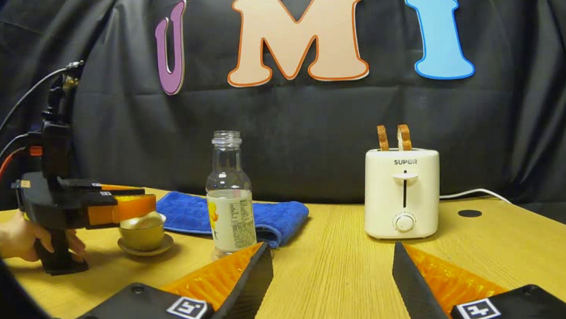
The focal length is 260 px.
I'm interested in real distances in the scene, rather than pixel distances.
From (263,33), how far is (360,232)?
25.49 inches

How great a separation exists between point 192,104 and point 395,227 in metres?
0.689

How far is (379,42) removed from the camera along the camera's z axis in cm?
55.8

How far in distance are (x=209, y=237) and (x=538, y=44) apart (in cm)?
107.8

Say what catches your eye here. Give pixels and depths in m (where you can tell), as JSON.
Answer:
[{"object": "teacup", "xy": [142, 233], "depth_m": 0.324}, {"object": "toaster", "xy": [402, 193], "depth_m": 0.373}, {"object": "water bottle", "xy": [229, 196]}]

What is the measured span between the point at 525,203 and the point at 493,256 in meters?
0.470

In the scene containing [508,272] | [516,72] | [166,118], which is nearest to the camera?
[508,272]

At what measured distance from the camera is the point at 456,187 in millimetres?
554

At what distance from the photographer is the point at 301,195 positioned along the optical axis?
696mm

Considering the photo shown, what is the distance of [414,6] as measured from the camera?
0.510m

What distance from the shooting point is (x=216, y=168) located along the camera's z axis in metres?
0.349

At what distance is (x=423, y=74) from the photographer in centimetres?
53.7

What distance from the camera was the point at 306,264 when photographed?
13.68 inches

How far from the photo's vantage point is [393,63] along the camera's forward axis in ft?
1.827

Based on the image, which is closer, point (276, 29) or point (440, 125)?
point (440, 125)

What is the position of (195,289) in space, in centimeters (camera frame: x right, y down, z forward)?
(-4.6, 7.0, 9.9)

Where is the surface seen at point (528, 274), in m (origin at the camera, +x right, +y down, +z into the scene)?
(0.299, 0.189, 0.168)

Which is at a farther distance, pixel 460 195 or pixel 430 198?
pixel 460 195
